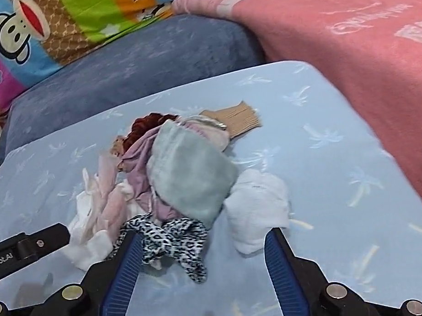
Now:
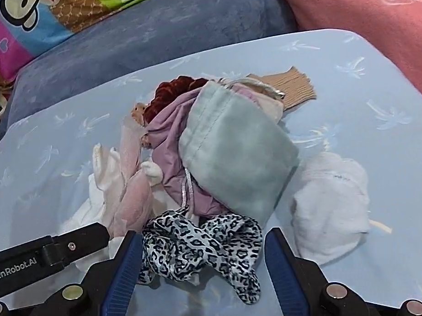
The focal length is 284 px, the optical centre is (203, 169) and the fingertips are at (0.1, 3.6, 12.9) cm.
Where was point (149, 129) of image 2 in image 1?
[124, 158]
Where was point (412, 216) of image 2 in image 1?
[332, 215]
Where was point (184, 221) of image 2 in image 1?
[148, 222]
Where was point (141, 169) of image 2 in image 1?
[116, 188]
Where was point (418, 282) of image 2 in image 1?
[335, 267]
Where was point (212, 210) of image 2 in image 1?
[170, 215]
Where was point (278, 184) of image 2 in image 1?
[221, 195]
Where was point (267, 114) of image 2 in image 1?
[212, 143]
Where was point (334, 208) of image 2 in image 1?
[253, 209]
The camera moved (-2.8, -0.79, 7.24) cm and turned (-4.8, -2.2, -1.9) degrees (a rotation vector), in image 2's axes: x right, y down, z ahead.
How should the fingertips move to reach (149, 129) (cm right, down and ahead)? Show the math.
In image 1: (124, 158)
Lens distortion: too large to triangulate
Depth by eye ~ 23.1 cm
Right of the camera = (x - centre x) * depth / focal length = (149 - 203) * 23.1 / 284 = -4.4 cm
Down from the camera = (y - centre y) * depth / focal length = (129 - 169) * 23.1 / 284 = -3.3 cm
Offset = (right, down, depth) - fingertips = (-4.4, -3.3, 23.1) - (0.1, 3.6, 12.9) = (-4.5, -6.9, 10.2) cm
Is that point where the fingertips would close? no
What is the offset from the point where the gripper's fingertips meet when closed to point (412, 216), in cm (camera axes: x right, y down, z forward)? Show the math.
In image 1: (332, 215)
Lens distortion: too large to triangulate
Depth by eye ~ 16.7 cm
Right of the camera ~ 15.6 cm
Down from the camera ~ 3.5 cm
Offset = (right, down, depth) - fingertips = (15.6, 3.5, 16.7) - (0.1, 3.6, 12.9) = (15.5, -0.1, 3.8) cm
Is that point where the fingertips would close? no
